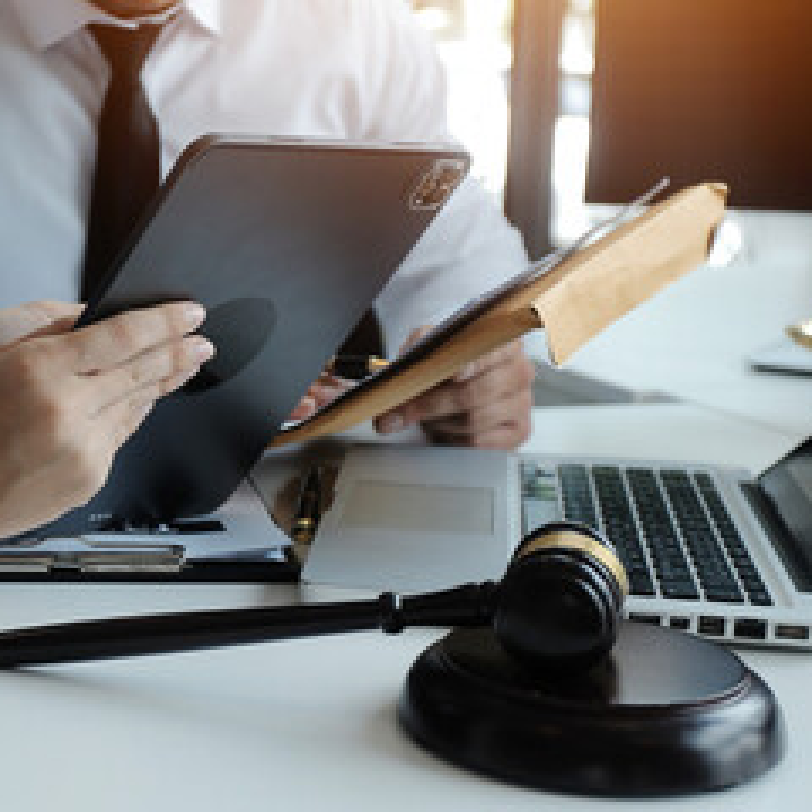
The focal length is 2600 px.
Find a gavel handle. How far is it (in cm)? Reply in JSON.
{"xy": [224, 630], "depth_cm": 109.9}
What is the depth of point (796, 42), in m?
1.866
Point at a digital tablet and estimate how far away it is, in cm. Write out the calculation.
Position in the image: (258, 299)
Edge pixels: (103, 529), (356, 143)
Span in pixels = √((356 - 103)² + (529 - 143)²) = 462 px
Real span ≈ 22.1 cm
Depth = focal length × real span / span in pixels = 2600 × 22.1 / 462 = 124.4 cm
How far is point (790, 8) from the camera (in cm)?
186.8
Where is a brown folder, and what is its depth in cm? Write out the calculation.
Position in the image: (543, 306)
Edge pixels: (275, 444), (725, 208)
Span in pixels = √((725 - 275)² + (444 - 208)²) = 508 px
Real span ≈ 24.0 cm
Depth = focal length × real span / span in pixels = 2600 × 24.0 / 508 = 122.8 cm
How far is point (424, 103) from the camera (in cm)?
191.0
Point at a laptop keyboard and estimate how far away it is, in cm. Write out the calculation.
Position in the image: (651, 526)
Edge pixels: (522, 465), (769, 593)
Span in pixels = √((769 - 522)² + (593 - 465)²) = 278 px
Real span ≈ 13.9 cm
Depth = focal length × real span / span in pixels = 2600 × 13.9 / 278 = 130.0 cm
